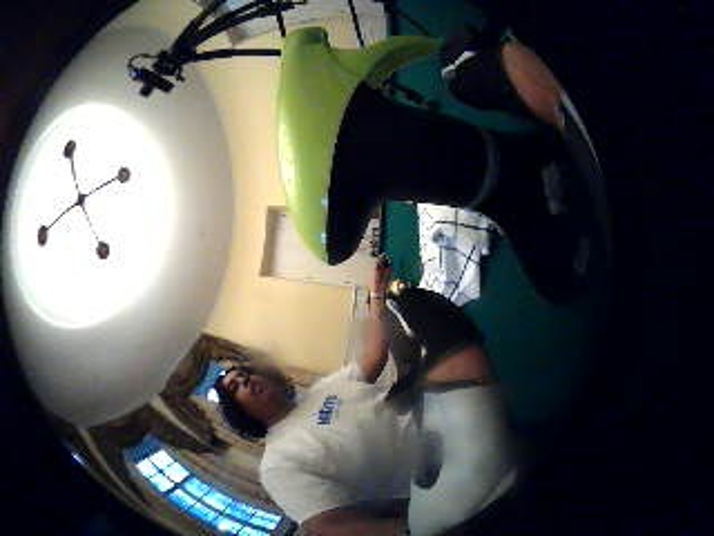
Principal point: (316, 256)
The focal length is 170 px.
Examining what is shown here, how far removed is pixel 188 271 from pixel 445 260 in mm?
3571

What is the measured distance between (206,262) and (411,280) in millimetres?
3615

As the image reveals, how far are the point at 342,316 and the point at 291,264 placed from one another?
4.786 ft

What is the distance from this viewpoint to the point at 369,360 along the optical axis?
58.8 centimetres

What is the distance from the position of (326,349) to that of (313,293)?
98.6 cm

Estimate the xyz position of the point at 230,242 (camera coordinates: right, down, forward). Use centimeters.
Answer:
(-201.5, -32.9, 380.5)

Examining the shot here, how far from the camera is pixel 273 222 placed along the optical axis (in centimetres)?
370.2

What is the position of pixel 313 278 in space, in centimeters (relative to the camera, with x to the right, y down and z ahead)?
(-5.8, 42.0, 330.5)

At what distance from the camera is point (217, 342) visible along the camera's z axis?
2.62 metres

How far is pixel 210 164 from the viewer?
2.88m

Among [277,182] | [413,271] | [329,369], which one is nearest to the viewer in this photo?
[413,271]

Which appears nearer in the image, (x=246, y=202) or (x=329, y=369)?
(x=329, y=369)

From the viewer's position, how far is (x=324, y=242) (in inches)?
2.87

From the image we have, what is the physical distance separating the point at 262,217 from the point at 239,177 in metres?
1.08

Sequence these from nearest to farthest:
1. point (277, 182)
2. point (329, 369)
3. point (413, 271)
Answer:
point (413, 271) → point (329, 369) → point (277, 182)

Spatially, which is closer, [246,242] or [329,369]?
[329,369]

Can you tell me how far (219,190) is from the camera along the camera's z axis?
3.23m

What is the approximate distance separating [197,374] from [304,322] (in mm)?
2014

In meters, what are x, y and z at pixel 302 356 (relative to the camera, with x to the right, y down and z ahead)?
(-0.226, 1.592, 2.498)

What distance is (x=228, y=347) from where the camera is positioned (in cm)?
256.2

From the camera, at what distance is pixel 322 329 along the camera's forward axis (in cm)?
269.4

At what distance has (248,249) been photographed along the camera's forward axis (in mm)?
3631
